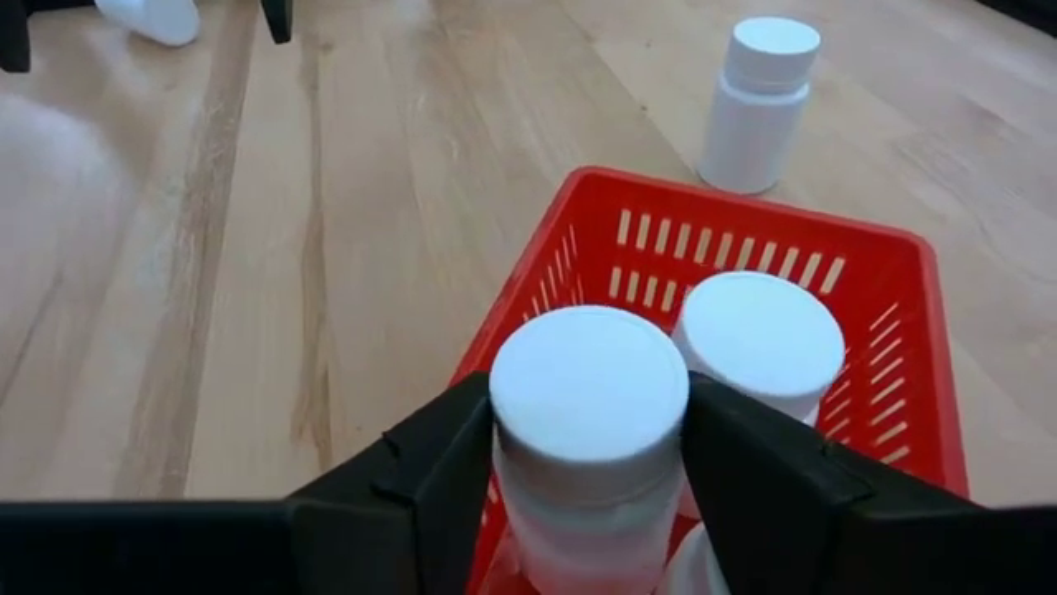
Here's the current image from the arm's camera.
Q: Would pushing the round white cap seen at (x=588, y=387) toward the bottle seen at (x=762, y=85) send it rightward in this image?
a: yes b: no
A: a
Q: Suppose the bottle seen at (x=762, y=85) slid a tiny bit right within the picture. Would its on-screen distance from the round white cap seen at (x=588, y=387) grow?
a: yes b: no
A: a
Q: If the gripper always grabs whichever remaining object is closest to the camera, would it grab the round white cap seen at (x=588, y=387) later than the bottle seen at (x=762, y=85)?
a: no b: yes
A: a
